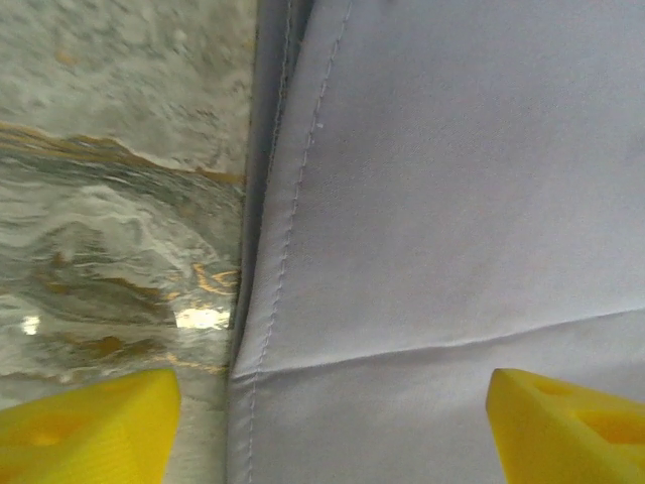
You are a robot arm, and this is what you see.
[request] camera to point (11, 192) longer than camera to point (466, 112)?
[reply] No.
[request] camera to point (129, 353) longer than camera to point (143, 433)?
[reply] Yes.
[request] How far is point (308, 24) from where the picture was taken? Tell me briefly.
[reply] Roughly 8.2 cm.
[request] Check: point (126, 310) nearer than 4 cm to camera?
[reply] No.
